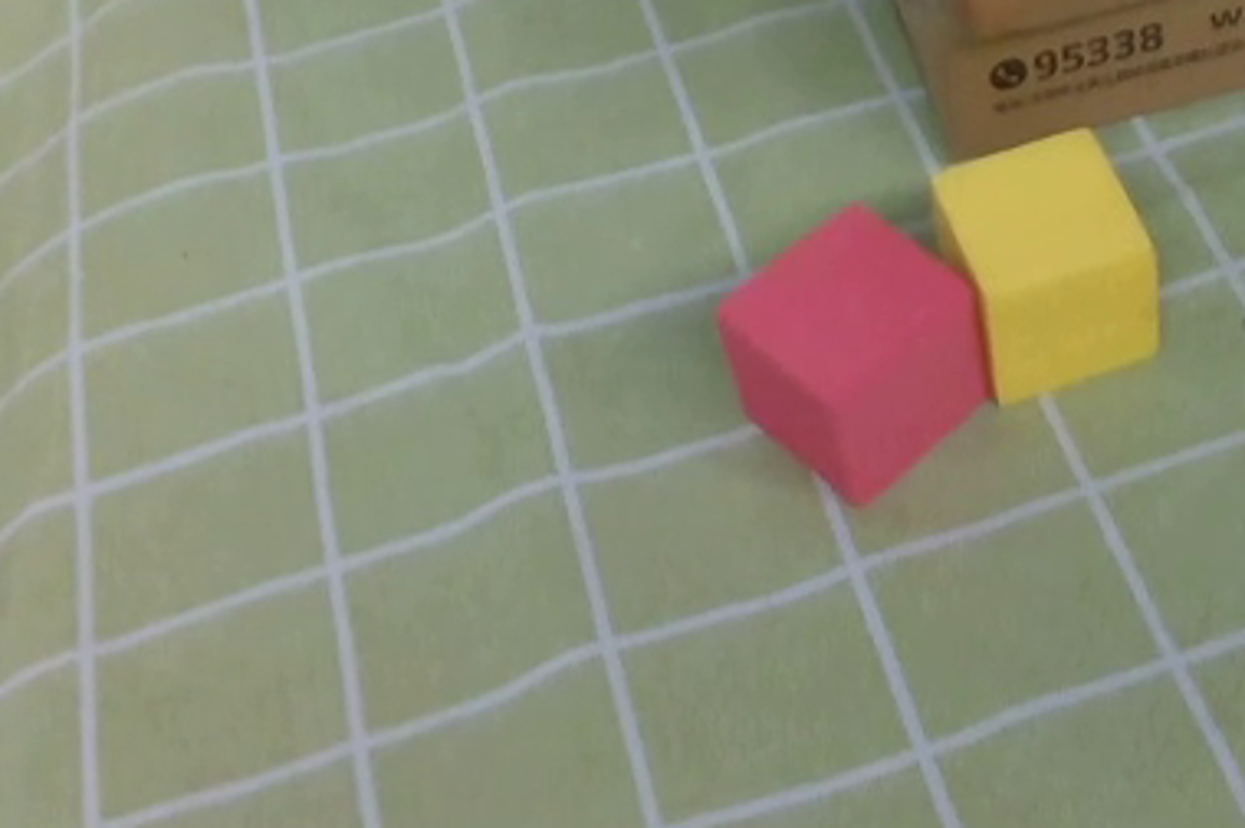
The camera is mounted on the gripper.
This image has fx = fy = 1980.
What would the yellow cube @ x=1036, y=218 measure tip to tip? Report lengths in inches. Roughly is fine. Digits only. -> 2
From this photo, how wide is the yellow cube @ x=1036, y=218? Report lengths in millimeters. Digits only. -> 35
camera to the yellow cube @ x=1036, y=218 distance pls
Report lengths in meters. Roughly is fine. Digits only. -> 0.39
